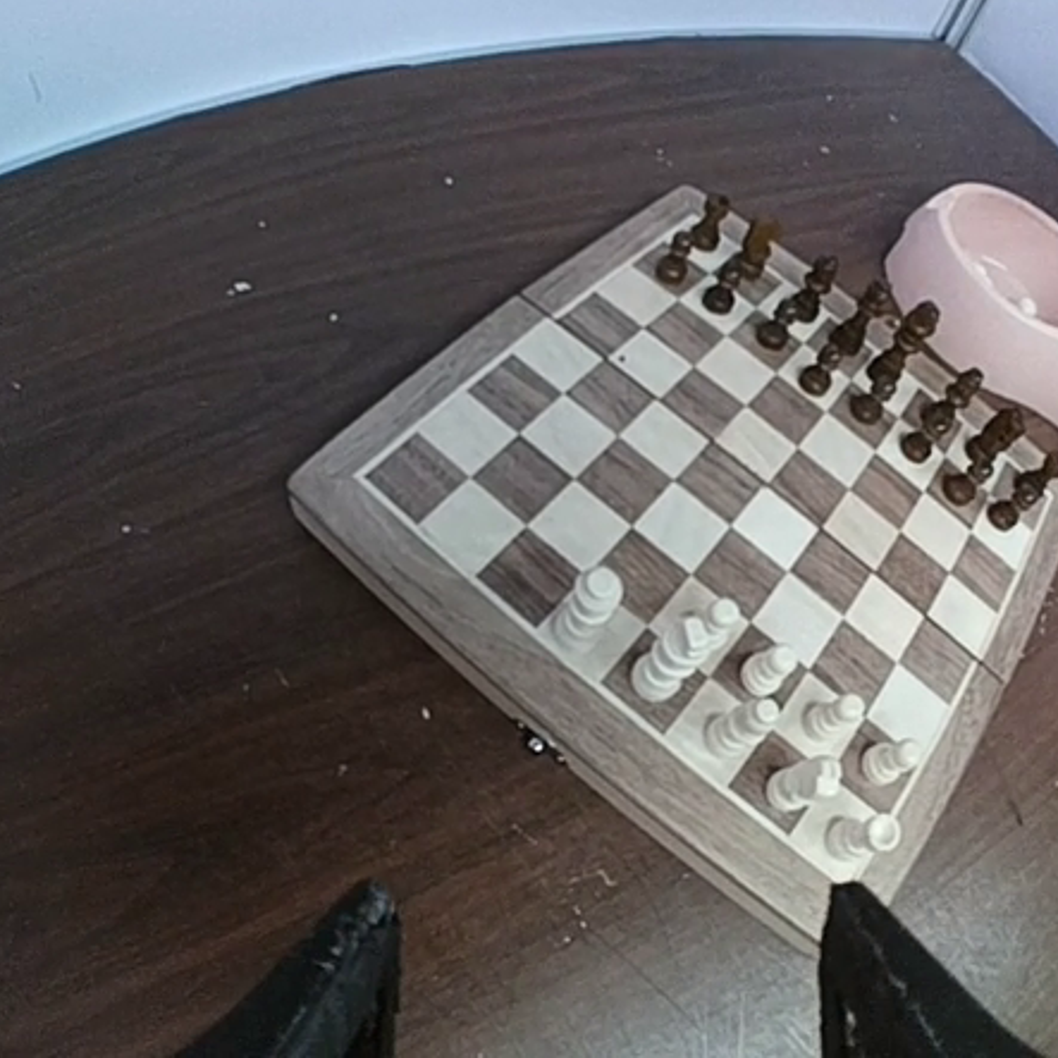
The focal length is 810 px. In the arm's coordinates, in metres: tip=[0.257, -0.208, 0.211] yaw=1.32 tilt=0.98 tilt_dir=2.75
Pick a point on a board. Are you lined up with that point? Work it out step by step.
Board: at (617, 426)
Going straight down, the gripper lands at: (496, 933)
Error right in the picture ≈ 0.038 m
Error up in the picture ≈ 0.206 m
Picture right, in the arm's axes = (cos(yaw), sin(yaw)) = (cos(1.32), sin(1.32)) = (0.248, 0.969)
Picture up, in the arm's axes = (-sin(yaw), cos(yaw)) = (-0.969, 0.248)
Move = error right × picture right + error up × picture up = 0.038 × (0.248, 0.969) + 0.206 × (-0.969, 0.248) = (-0.190, 0.088) m
New position = tip + move = (0.257, -0.208) + (-0.190, 0.088) = (0.067, -0.120) m
Distance to move = √((-0.190)² + 0.088²) = 0.209 m
Lined up (within 0.02 m)? 0.209 ≥ 0.02, so no
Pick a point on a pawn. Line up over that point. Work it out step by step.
Pawn: at (808, 782)
Going straight down, the gripper lands at: (496, 933)
Error right in the picture ≈ 0.099 m
Error up in the picture ≈ 0.050 m
Picture right, in the arm's axes = (cos(yaw), sin(yaw)) = (cos(1.32), sin(1.32)) = (0.248, 0.969)
Picture up, in the arm's axes = (-sin(yaw), cos(yaw)) = (-0.969, 0.248)
Move = error right × picture right + error up × picture up = 0.099 × (0.248, 0.969) + 0.050 × (-0.969, 0.248) = (-0.024, 0.108) m
New position = tip + move = (0.257, -0.208) + (-0.024, 0.108) = (0.233, -0.100) m
Distance to move = √((-0.024)² + 0.108²) = 0.111 m
Already lined up (within 0.02 m)? 0.111 ≥ 0.02, so no
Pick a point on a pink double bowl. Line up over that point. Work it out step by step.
Pink double bowl: at (1047, 335)
Going straight down, the gripper lands at: (496, 933)
Error right in the picture ≈ 0.291 m
Error up in the picture ≈ 0.300 m
Picture right, in the arm's axes = (cos(yaw), sin(yaw)) = (cos(1.32), sin(1.32)) = (0.248, 0.969)
Picture up, in the arm's axes = (-sin(yaw), cos(yaw)) = (-0.969, 0.248)
Move = error right × picture right + error up × picture up = 0.291 × (0.248, 0.969) + 0.300 × (-0.969, 0.248) = (-0.219, 0.356) m
New position = tip + move = (0.257, -0.208) + (-0.219, 0.356) = (0.038, 0.148) m
Distance to move = √((-0.219)² + 0.356²) = 0.418 m
Already lined up (within 0.02 m)? 0.418 ≥ 0.02, so no
